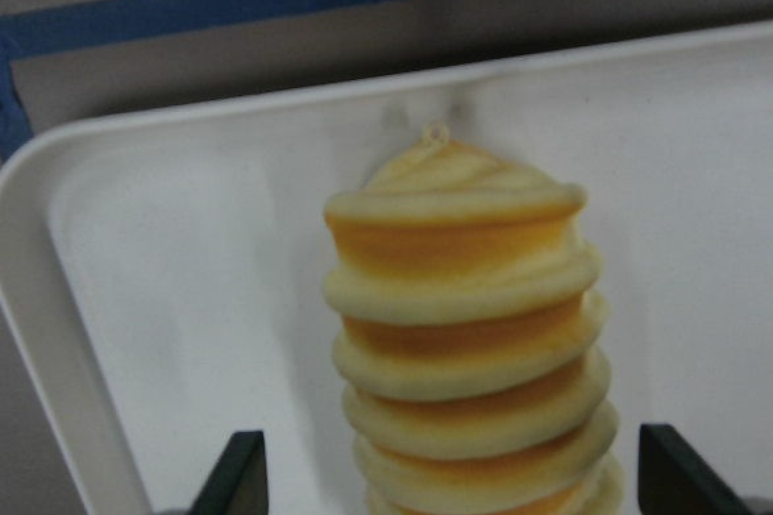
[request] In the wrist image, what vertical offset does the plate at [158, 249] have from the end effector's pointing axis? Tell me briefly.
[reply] Should be 5.0 centimetres up.
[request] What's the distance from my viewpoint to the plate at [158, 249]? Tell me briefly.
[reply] Looks like 15.8 centimetres.
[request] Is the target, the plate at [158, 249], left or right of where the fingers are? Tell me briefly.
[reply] My answer: left.
